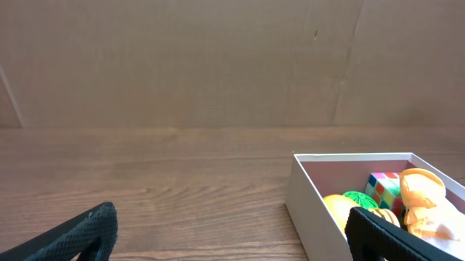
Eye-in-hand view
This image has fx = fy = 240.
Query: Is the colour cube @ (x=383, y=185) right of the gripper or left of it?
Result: right
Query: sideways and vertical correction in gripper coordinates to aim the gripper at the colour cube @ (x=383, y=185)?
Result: 0.218 metres to the right, 0.149 metres down
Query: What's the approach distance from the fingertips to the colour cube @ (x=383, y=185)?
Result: approx. 0.200 metres
